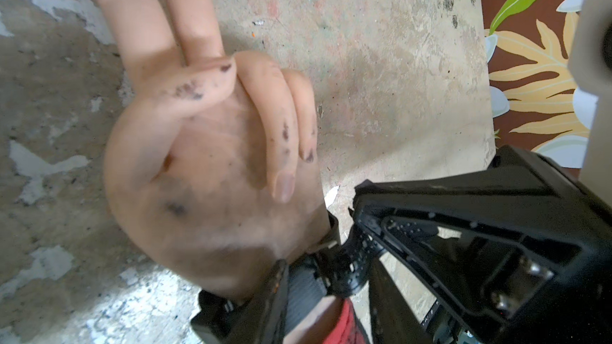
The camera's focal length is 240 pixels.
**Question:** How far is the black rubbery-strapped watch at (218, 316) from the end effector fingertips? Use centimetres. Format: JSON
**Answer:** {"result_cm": 4.5}

